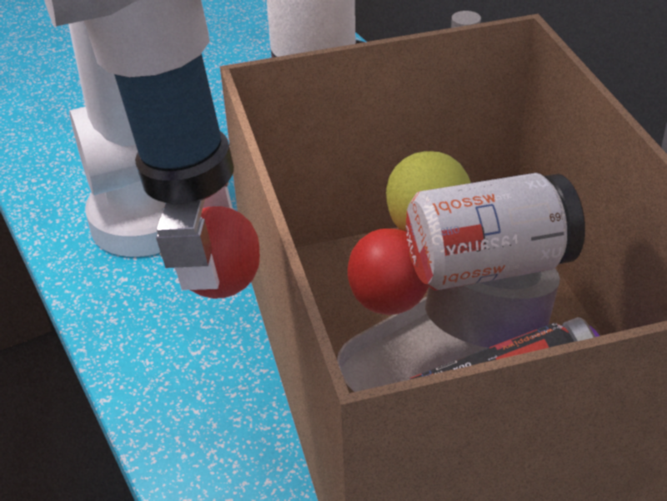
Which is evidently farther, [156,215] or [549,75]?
[156,215]

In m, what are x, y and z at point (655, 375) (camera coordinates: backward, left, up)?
(-0.635, -0.207, -0.080)

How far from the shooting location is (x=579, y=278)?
0.927m

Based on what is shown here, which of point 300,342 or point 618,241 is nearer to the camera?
point 300,342

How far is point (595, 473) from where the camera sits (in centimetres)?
69.1

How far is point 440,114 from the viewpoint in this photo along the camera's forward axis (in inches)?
37.55

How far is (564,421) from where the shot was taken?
641 mm

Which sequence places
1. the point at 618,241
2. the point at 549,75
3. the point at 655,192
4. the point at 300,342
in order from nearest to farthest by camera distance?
the point at 300,342 < the point at 655,192 < the point at 618,241 < the point at 549,75

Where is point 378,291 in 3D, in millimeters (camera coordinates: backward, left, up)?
(-780, -35, -32)

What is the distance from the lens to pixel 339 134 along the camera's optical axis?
3.074 ft

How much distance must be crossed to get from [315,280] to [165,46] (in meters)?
0.467

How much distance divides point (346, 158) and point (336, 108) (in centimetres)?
5.8

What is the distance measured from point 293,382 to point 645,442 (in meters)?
0.271

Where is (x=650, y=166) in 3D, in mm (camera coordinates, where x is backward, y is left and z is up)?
(-759, -243, 64)

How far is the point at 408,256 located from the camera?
0.779m

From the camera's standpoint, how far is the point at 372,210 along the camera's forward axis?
1007 millimetres

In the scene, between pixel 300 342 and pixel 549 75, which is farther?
pixel 549 75

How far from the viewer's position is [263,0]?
1435mm

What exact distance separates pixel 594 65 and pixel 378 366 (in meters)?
2.370

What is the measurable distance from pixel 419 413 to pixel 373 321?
33.4 centimetres

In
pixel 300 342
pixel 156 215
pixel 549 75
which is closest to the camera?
pixel 300 342

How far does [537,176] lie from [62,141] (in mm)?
643

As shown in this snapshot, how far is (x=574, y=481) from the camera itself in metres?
0.690
